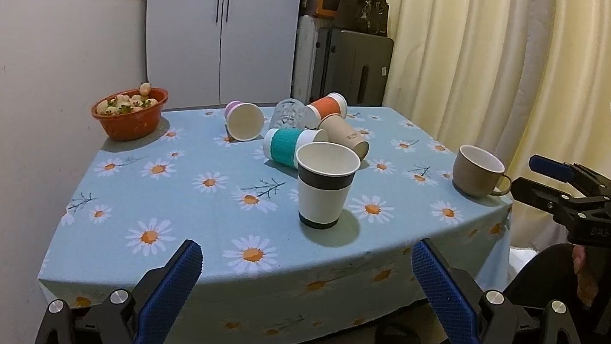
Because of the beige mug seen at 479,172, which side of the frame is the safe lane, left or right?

left

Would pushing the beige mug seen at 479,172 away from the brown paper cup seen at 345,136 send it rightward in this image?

yes

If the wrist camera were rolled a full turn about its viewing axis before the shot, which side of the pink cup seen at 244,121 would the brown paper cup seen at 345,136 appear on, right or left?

right

